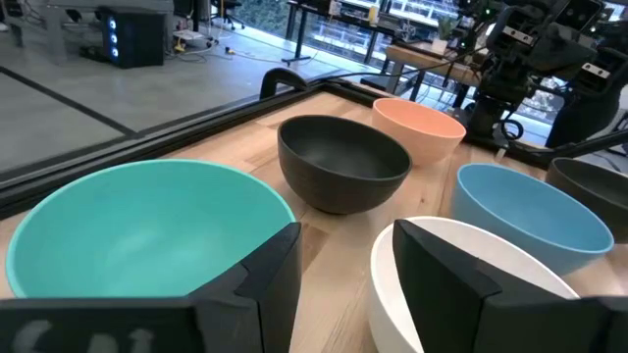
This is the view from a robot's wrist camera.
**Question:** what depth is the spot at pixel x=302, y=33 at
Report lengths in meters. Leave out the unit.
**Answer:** 5.306

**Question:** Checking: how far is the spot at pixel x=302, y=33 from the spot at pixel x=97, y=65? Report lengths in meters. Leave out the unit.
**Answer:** 3.206

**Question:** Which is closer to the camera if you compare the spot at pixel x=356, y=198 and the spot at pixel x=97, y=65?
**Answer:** spot at pixel x=356, y=198

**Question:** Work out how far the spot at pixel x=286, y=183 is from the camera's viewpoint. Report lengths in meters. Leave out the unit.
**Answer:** 0.391

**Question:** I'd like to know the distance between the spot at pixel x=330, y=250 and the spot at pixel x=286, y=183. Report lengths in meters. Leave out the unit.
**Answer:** 0.116

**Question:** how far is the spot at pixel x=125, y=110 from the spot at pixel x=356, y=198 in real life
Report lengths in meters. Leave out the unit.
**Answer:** 2.645

